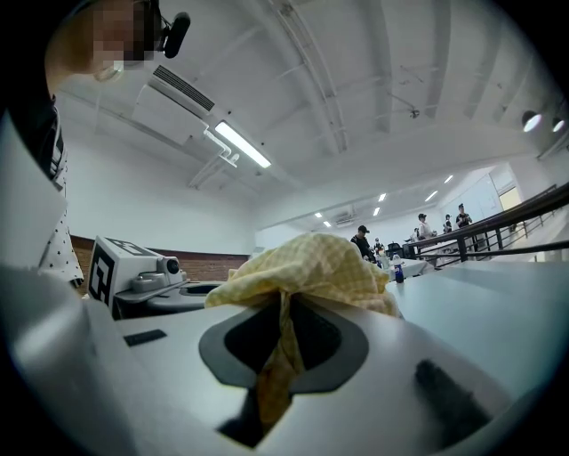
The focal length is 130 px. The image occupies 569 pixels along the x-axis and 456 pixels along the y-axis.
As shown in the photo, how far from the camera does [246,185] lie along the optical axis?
3.440 m

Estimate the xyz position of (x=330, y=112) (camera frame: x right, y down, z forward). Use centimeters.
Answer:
(75.9, -206.3, 190.2)

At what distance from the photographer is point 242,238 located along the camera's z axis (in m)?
3.329

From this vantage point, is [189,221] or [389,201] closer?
[189,221]

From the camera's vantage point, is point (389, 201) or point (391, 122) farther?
point (389, 201)

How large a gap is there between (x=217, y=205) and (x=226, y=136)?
1705 mm

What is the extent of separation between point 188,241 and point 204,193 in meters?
1.119

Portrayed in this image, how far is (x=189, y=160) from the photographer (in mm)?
2125

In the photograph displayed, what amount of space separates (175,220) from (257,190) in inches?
90.43

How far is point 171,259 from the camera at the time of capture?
117 millimetres

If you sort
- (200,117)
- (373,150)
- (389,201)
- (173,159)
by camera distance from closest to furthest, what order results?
(200,117) → (173,159) → (373,150) → (389,201)

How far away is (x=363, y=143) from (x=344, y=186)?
4.080ft

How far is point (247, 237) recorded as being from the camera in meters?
3.492

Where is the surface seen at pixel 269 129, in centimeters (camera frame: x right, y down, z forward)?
(-34.6, -186.6, 220.0)

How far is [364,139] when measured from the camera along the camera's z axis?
2.614 m

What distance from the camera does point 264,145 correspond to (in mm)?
2527

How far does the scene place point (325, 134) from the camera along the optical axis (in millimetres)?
2377
